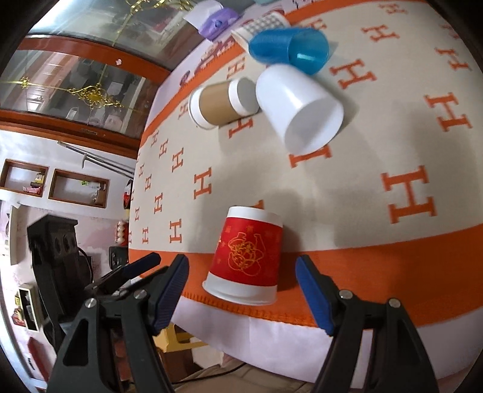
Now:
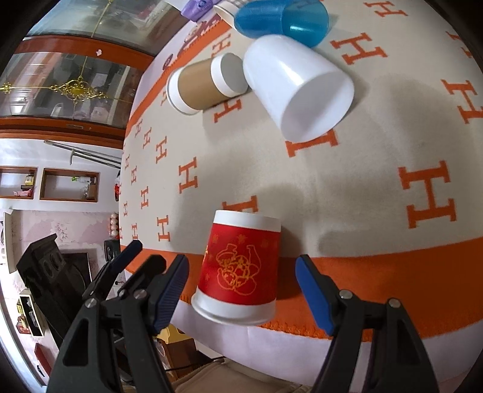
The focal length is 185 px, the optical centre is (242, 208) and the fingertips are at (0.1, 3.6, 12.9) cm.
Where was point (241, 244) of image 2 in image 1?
[249, 232]
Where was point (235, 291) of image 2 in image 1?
[243, 272]
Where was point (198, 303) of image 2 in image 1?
[209, 285]
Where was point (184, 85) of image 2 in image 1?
[204, 103]
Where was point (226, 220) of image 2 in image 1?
[238, 214]
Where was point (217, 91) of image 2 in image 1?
[232, 110]
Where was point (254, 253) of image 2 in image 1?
[260, 241]
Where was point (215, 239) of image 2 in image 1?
[227, 230]
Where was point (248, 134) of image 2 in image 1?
[258, 148]
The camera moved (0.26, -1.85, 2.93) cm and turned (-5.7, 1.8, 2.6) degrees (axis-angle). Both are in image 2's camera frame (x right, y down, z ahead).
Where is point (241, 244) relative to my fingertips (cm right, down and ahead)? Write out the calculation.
Same point in image 1: (249, 232)
Lens distortion: small
Without the rotation = (249, 232) rotated by (5.7, -1.8, -2.6) degrees = (244, 213)
Shift in y = 213 - 244 = -31 px
Pixels from centre = 213 - 208 = 5 px
Depth = (focal length * move down - pixels from centre * move ahead) / shift = (185 * (-1.85) - 5 * 2.93) / (-31) = (-342.25 - 14.65) / (-31) = -356.9 / (-31) = 11.5 cm
Right of the camera = (x - centre x) * depth / focal length = (241 - 242) * 11.5 / 185 = -0.1 cm
Down from the camera = (y - centre y) * depth / focal length = (244 - 208) * 11.5 / 185 = 2.2 cm
From the fingertips = (right, down, depth) - fingertips = (-0.1, 2.2, 11.5) - (0.1, 3.6, 12.9) = (-0.2, -1.4, -1.4) cm
Between the fingers? maybe
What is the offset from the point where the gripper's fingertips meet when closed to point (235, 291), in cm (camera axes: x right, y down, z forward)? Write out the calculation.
Same point in image 1: (243, 272)
Lens distortion: small
Without the rotation = (243, 272) rotated by (5.7, -1.8, -2.6) degrees = (240, 252)
Shift in y = 252 - 291 = -39 px
Pixels from centre = 252 - 208 = 44 px
Depth = (focal length * move down - pixels from centre * move ahead) / shift = (185 * (-1.85) - 44 * 2.93) / (-39) = (-342.25 - 128.92) / (-39) = -471.17 / (-39) = 12.1 cm
Right of the camera: about -0.5 cm
Down from the camera: about 5.9 cm
From the fingertips = (right, down, depth) - fingertips = (-0.5, 5.9, 12.1) - (0.1, 3.6, 12.9) = (-0.6, 2.3, -0.8) cm
Between the fingers? no
